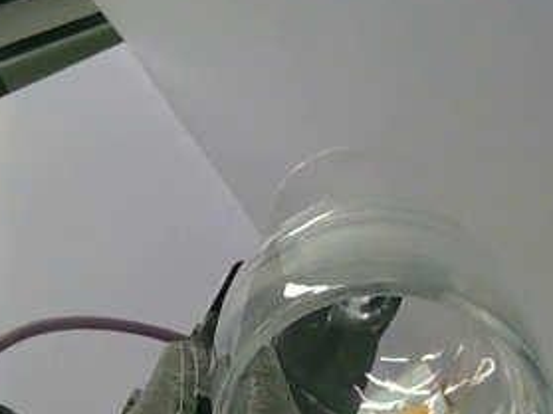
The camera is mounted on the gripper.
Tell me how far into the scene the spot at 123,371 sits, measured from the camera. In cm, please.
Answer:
Looks like 97 cm.
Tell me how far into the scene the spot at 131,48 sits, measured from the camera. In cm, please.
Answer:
Looks like 112 cm.
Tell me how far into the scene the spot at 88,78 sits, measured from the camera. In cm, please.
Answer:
Looks like 110 cm.
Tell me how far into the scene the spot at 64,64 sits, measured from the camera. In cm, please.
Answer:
Looks like 331 cm.
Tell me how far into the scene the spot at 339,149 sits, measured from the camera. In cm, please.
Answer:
Looks like 90 cm.
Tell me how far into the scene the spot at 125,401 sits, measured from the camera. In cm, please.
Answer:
Looks like 96 cm.
